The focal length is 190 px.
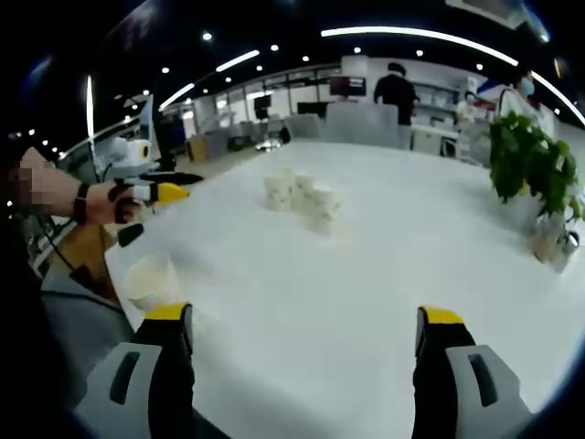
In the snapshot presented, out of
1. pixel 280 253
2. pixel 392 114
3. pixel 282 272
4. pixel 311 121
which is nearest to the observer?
pixel 282 272

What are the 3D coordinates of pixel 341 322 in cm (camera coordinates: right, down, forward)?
(4.7, 11.8, 20.6)

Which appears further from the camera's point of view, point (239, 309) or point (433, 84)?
point (433, 84)

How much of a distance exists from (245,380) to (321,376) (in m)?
0.08

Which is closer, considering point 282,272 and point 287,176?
point 282,272

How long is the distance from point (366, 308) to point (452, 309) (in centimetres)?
12.5

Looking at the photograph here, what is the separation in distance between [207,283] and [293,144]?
42.62 inches

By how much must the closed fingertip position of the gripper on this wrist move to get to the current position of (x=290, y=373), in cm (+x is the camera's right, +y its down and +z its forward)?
(-2.3, 10.1, 2.9)

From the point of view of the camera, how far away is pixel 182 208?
1.717 feet

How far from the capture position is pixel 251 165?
0.82m

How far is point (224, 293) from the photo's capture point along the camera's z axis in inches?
10.05

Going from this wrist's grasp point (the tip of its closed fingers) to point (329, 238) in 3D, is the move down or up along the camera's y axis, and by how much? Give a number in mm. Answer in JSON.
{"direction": "up", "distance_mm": 28}

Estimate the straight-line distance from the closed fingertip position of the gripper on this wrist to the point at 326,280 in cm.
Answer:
14.2

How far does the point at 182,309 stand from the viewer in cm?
8.7

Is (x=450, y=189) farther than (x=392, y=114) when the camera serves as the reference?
No

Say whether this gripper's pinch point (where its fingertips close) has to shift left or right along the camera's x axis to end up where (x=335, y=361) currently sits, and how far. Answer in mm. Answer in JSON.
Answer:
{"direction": "right", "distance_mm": 25}

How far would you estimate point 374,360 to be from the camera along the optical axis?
0.16 metres

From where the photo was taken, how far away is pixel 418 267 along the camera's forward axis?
0.26 m

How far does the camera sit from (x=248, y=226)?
0.40m

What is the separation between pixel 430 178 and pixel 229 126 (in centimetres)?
525.3

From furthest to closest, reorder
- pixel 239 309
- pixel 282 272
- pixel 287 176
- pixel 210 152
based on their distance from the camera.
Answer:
pixel 210 152, pixel 287 176, pixel 282 272, pixel 239 309

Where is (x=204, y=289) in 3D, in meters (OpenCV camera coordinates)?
(-0.151, 0.103, 0.261)

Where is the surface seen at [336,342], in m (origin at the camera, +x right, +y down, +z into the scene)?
(0.039, 0.133, 0.184)

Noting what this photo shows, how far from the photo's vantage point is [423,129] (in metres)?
2.03

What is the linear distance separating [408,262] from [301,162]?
618 mm

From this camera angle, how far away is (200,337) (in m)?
0.19

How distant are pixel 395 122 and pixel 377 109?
12.7cm
